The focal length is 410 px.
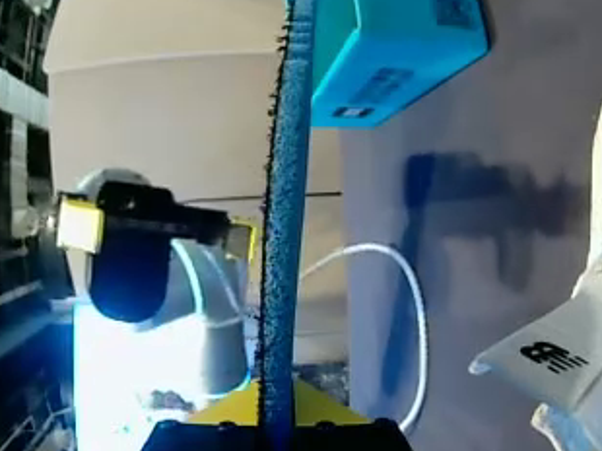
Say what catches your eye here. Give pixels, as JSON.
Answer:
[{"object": "insole", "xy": [280, 240]}]

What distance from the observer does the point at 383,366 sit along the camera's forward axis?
713mm

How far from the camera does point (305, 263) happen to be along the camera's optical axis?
2045 mm

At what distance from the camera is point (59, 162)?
170.7 centimetres

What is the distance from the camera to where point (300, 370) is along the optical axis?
2141 millimetres

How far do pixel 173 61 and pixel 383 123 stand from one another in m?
1.348

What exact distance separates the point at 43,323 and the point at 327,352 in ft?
15.842

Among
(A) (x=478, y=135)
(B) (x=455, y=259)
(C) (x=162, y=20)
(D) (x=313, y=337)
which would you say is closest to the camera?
(A) (x=478, y=135)

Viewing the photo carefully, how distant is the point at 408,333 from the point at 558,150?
394 millimetres

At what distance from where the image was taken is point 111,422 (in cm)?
159.4

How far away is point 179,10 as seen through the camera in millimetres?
1682

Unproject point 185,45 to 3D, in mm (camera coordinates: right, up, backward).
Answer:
(-504, 802, -1643)

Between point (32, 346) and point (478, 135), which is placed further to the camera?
point (32, 346)

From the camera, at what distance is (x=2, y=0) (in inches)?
140.69

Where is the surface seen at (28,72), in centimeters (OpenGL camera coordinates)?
(-371.1, 212.8, -442.4)

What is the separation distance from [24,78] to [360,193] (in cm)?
559.7

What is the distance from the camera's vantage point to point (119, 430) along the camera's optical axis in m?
1.591

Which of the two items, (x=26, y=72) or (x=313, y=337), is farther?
(x=26, y=72)
